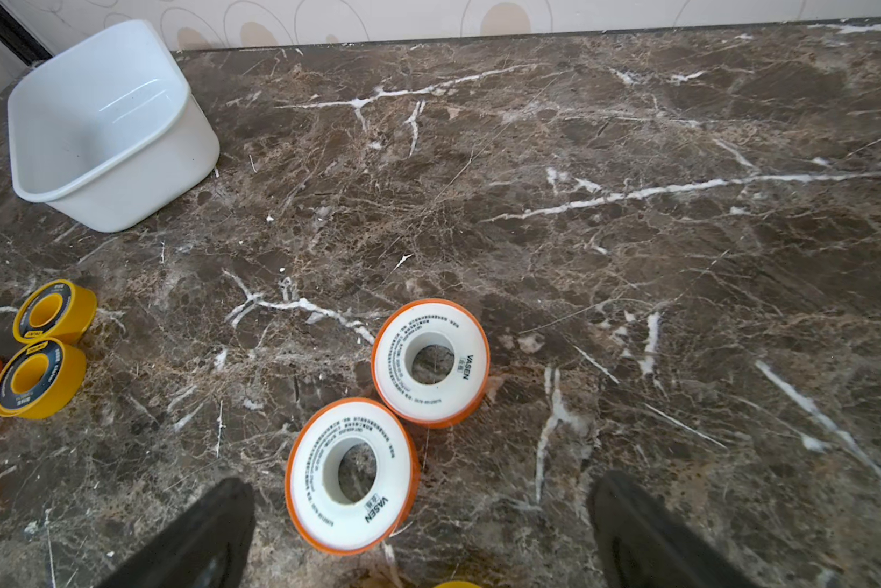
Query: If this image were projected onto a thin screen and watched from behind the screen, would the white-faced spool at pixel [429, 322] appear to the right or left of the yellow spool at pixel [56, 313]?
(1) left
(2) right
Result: 1
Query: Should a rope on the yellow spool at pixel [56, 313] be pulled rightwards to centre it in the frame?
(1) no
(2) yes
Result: 2
